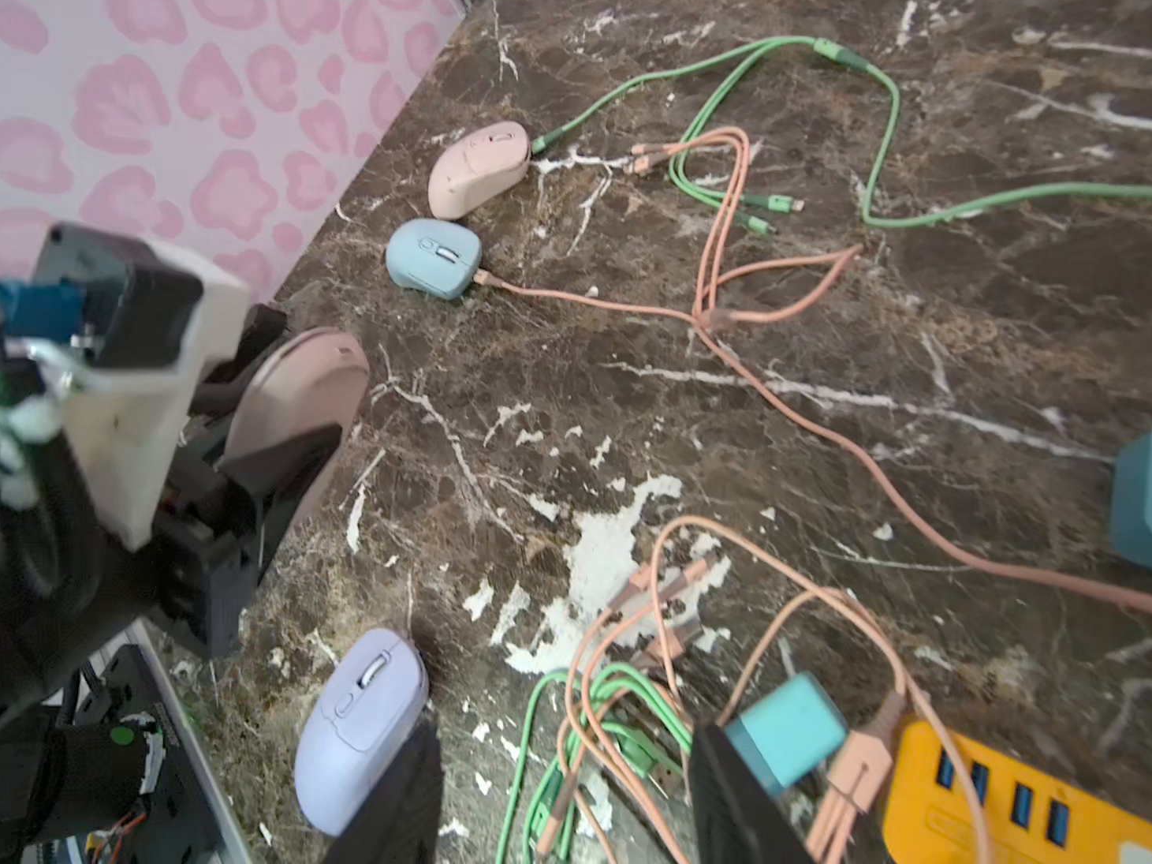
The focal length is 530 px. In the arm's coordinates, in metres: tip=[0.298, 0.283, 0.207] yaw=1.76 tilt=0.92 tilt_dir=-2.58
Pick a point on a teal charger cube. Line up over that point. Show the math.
Teal charger cube: pixel (784, 734)
Going straight down, the gripper lands at: (738, 645)
Error right in the picture ≈ 0.021 m
Error up in the picture ≈ -0.027 m
Picture right, in the arm's axes = (cos(yaw), sin(yaw)) = (cos(1.76), sin(1.76)) = (-0.188, 0.982)
Picture up, in the arm's axes = (-sin(yaw), cos(yaw)) = (-0.982, -0.188)
Move = error right × picture right + error up × picture up = 0.021 × (-0.188, 0.982) + (-0.027) × (-0.982, -0.188) = (0.023, 0.026) m
Goal = tip + move = (0.298, 0.283) + (0.023, 0.026) = (0.321, 0.309) m
Distance to move = √(0.023² + 0.026²) = 0.035 m
Already lined up (within 0.02 m)? 0.035 ≥ 0.02, so no
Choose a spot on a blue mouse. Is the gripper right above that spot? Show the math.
Blue mouse: pixel (432, 247)
Going straight down, the gripper lands at: (738, 645)
Error right in the picture ≈ -0.212 m
Error up in the picture ≈ 0.276 m
Picture right, in the arm's axes = (cos(yaw), sin(yaw)) = (cos(1.76), sin(1.76)) = (-0.188, 0.982)
Picture up, in the arm's axes = (-sin(yaw), cos(yaw)) = (-0.982, -0.188)
Move = error right × picture right + error up × picture up = -0.212 × (-0.188, 0.982) + 0.276 × (-0.982, -0.188) = (-0.231, -0.260) m
Goal = tip + move = (0.298, 0.283) + (-0.231, -0.260) = (0.067, 0.023) m
Distance to move = √((-0.231)² + (-0.260)²) = 0.348 m
Lined up (within 0.02 m)? 0.348 ≥ 0.02, so no
